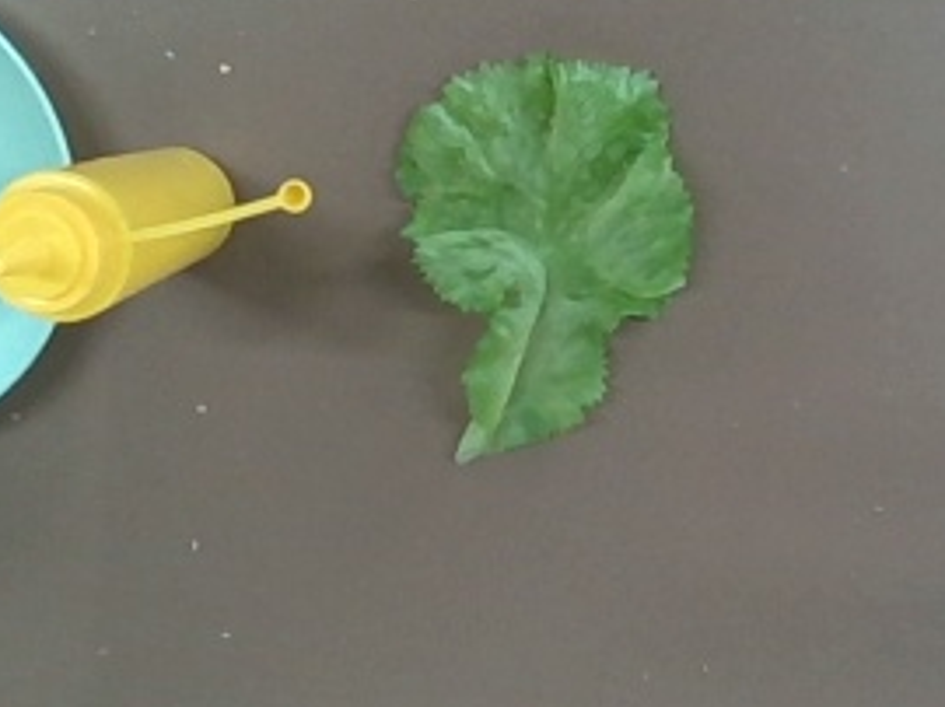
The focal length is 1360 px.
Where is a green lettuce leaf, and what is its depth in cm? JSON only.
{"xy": [551, 229], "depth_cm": 54.8}
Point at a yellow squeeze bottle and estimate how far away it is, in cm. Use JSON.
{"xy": [75, 239], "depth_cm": 40.7}
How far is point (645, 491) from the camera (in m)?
0.573
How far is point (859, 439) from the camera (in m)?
0.567
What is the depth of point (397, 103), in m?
0.550
